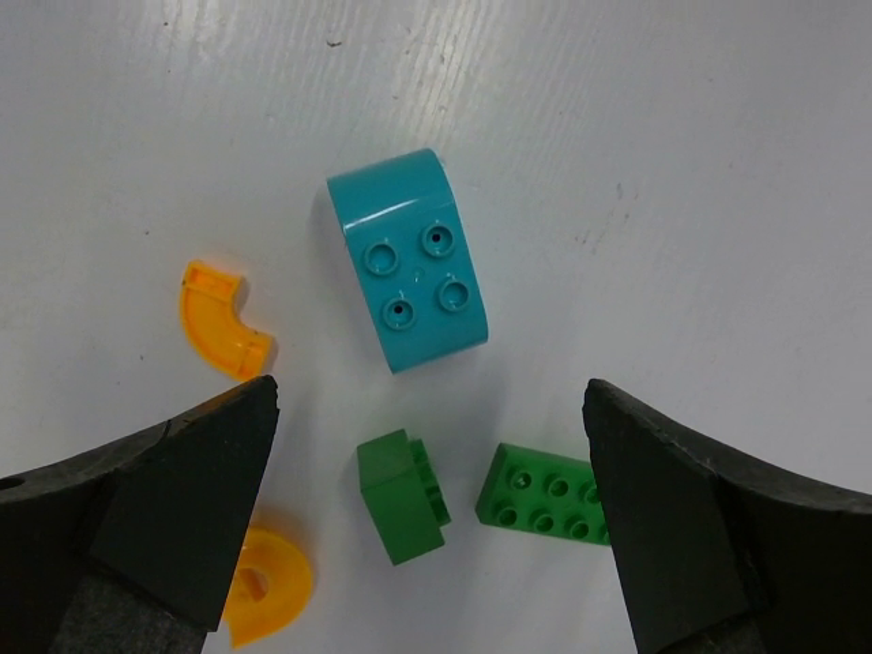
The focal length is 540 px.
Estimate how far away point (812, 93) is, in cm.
19.6
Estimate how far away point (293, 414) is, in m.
0.191
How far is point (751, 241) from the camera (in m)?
0.207
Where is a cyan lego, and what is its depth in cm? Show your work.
Position in the image: (395, 205)
Edges: (381, 163), (442, 355)
Apparent size = sqrt((442 - 381)^2 + (355 - 163)^2) = 201 px
Real size ≈ 5.8 cm
Distance from the camera = focal length * real size / apparent size = 540 * 5.8 / 201 = 15.6 cm
